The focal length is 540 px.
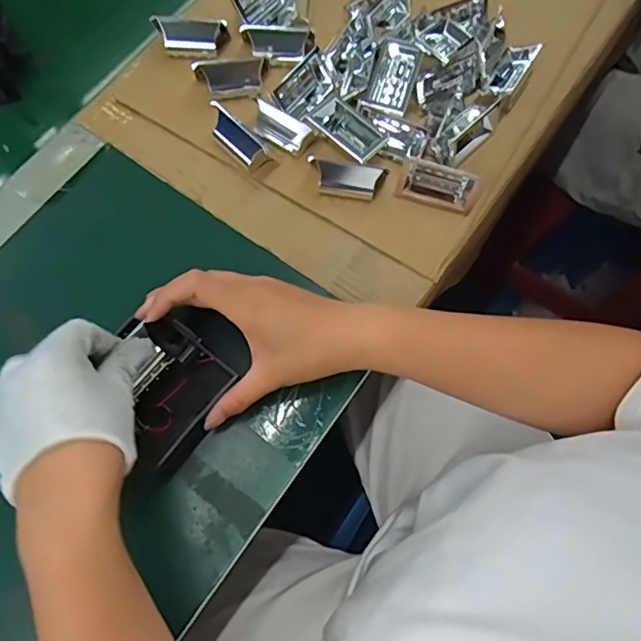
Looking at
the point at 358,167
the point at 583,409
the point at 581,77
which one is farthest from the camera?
the point at 581,77

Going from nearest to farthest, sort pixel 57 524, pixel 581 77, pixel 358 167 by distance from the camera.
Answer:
pixel 57 524
pixel 358 167
pixel 581 77

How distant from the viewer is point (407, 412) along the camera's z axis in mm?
586

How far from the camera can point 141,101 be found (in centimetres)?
47.5

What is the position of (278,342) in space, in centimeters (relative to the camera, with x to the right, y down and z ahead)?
(-2.8, 1.5, 35.9)

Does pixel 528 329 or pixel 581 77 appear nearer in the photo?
pixel 528 329

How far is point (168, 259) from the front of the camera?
1.441 ft

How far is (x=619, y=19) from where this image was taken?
526 millimetres

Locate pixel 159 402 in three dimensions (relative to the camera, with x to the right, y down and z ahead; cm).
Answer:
(-11.8, 6.0, 39.5)

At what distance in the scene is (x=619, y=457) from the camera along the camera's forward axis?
293 millimetres

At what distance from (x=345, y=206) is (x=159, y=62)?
21.9 centimetres

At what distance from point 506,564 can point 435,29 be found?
45.6cm

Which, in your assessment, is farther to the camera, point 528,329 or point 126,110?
point 126,110

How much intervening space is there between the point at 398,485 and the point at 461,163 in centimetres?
33.8

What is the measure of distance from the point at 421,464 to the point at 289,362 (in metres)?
0.278

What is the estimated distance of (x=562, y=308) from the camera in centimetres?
110.1

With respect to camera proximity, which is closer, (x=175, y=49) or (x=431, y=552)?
(x=431, y=552)

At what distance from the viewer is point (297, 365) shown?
0.364 meters

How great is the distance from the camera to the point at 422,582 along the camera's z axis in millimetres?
283

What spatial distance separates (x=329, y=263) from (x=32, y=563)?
0.284m

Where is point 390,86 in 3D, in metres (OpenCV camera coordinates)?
(0.063, -0.210, 0.483)

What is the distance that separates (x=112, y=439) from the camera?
0.299m

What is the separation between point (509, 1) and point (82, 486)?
1.982 ft
